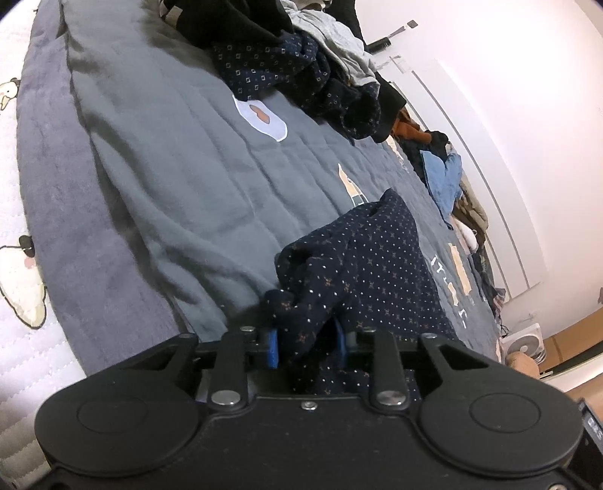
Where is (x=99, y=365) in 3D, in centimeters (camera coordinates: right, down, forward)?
(-9.5, 5.3, 9.3)

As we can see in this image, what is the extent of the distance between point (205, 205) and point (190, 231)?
21 mm

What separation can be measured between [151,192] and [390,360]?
0.14 metres

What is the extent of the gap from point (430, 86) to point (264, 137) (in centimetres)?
181.8

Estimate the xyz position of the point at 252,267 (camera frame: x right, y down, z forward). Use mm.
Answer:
(-33, 11, 160)

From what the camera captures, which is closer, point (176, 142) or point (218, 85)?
point (176, 142)

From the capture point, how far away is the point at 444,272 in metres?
0.60

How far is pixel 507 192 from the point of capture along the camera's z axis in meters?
1.49

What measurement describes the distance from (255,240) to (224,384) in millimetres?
118

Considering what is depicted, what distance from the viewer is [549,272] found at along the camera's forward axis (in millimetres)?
1500

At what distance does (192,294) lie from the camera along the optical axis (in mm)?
132

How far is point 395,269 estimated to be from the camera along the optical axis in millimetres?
216

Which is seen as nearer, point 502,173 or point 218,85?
point 218,85

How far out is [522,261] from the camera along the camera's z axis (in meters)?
1.55

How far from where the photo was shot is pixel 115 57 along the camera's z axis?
0.14m

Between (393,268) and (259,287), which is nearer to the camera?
(259,287)

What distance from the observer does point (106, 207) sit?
0.403 feet

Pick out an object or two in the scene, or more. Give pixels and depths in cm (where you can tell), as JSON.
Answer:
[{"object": "grey quilt", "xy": [181, 181], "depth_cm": 14.6}, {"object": "navy garment", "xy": [381, 271], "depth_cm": 20.3}, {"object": "white mat", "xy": [19, 264]}]
